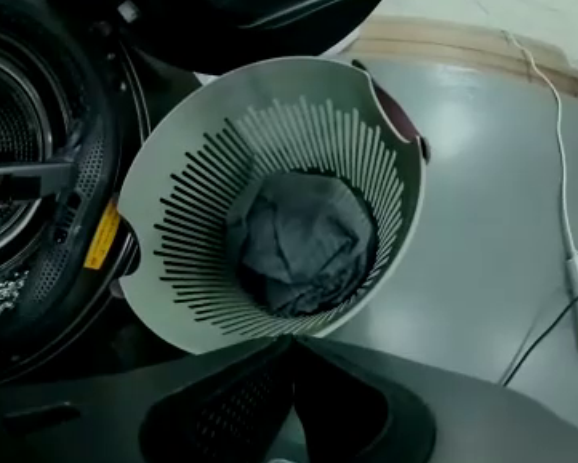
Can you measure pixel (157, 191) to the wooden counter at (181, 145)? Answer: This image doesn't seem to have a wooden counter in it.
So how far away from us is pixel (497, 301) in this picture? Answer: Somewhere near 33.6cm.
